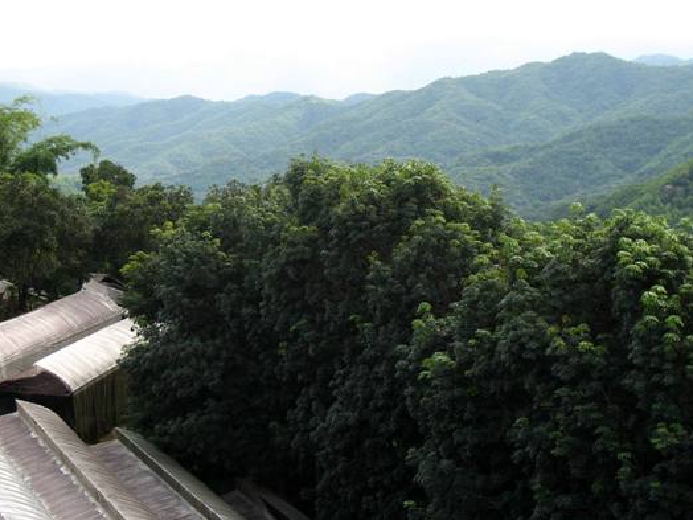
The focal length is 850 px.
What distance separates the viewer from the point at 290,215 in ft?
59.6

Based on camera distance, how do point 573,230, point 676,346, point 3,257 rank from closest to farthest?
point 676,346, point 573,230, point 3,257

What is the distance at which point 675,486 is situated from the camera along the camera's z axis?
33.7 ft

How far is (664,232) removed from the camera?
12207mm

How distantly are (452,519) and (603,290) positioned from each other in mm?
3915

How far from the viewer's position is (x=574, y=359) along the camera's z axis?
36.8 feet

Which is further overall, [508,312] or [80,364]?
[80,364]

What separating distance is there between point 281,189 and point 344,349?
5.50 metres

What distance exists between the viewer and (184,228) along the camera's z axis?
2094cm

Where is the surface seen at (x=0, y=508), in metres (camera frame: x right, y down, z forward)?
(-4.75, 3.41, 11.82)

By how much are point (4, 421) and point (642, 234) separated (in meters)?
12.8

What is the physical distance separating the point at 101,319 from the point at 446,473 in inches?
670

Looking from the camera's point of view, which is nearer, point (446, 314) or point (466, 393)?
point (466, 393)

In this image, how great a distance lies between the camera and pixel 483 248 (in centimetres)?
1535

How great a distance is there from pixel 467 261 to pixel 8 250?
17.1 meters

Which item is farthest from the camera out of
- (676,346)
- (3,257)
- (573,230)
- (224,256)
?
(3,257)

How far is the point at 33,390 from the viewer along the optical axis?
20.1m

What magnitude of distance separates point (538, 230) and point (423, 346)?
3.91m

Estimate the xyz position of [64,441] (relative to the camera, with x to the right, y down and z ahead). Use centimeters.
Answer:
(-542, 348, 1648)

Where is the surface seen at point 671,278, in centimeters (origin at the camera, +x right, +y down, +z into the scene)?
(443, 25, 1164)

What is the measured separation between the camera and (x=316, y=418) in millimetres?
16037

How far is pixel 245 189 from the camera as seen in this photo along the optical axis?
925 inches

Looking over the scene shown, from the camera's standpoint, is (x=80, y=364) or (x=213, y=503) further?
(x=80, y=364)
